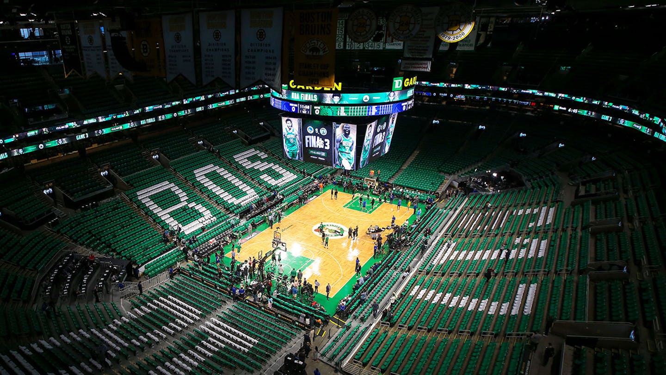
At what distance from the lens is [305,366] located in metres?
14.1

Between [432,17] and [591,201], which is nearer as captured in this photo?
[432,17]

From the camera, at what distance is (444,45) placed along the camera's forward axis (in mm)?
27922

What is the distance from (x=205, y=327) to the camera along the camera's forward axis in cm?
1614

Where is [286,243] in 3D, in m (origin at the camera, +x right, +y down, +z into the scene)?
(-2.91, 3.52, 23.55)

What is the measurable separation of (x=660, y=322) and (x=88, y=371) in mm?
17887

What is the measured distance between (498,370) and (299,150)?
14.0 metres

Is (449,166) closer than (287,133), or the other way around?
(287,133)

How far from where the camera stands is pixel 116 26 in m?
13.9

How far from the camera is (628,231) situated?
1631cm

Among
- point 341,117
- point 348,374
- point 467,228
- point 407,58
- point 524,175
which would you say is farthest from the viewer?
point 524,175

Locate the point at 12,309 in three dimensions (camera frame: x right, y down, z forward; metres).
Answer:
(-12.96, 4.95, 15.23)

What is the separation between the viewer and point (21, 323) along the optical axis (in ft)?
47.1

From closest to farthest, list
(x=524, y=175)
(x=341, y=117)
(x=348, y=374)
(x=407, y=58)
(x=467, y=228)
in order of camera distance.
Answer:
(x=348, y=374), (x=407, y=58), (x=341, y=117), (x=467, y=228), (x=524, y=175)

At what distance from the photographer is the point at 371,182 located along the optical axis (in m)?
32.8

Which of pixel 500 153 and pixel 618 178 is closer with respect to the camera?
pixel 618 178

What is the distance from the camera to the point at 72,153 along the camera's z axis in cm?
2566

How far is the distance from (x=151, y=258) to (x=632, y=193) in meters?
26.2

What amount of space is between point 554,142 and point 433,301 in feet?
72.2

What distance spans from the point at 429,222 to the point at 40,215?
916 inches

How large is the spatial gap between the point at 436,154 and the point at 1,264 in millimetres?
30841

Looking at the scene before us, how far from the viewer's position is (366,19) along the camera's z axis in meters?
13.6

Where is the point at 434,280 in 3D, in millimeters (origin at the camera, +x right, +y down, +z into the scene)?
(4982, 4572, 18547)
